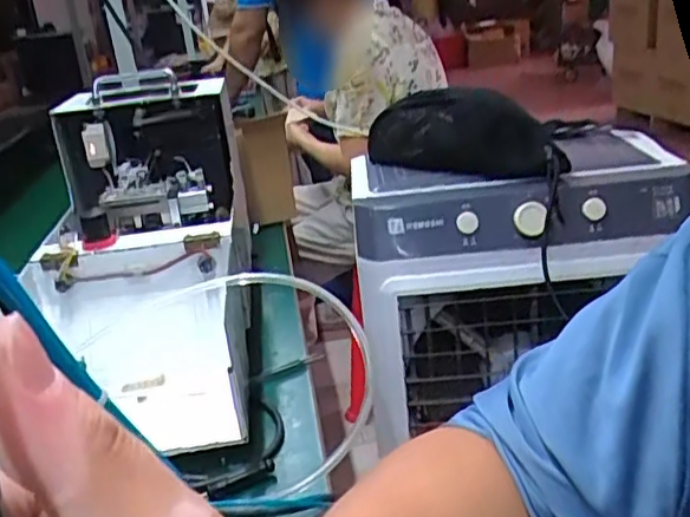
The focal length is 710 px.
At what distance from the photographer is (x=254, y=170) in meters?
1.168

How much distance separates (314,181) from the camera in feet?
5.961

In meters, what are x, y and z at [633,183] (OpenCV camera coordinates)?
(0.325, -0.085, 0.797)

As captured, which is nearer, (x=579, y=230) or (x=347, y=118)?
(x=579, y=230)

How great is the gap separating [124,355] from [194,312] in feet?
0.297

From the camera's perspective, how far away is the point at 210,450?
0.629 meters

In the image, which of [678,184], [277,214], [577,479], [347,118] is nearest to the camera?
[577,479]

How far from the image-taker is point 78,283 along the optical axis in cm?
74.2

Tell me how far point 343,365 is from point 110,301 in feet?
4.818

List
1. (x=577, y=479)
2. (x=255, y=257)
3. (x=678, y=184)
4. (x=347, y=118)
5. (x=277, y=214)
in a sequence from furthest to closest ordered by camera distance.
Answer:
(x=347, y=118) > (x=277, y=214) > (x=255, y=257) > (x=678, y=184) > (x=577, y=479)

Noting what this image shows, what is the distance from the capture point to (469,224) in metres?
0.818

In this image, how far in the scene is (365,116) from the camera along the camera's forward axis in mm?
1466

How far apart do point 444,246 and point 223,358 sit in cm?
28.9

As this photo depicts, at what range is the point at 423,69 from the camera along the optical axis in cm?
147.0

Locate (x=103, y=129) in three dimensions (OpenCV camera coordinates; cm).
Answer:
(-28.9, -15.5, 84.4)

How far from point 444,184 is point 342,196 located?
2.774 feet

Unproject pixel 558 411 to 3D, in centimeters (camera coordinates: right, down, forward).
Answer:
(10.4, 7.4, 34.3)

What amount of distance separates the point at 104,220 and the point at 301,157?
100.8cm

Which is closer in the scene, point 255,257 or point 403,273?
point 403,273

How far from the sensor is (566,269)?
821 mm

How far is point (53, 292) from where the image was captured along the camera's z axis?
0.741m

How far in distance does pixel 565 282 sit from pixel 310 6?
3.423 ft

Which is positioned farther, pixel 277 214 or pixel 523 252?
pixel 277 214
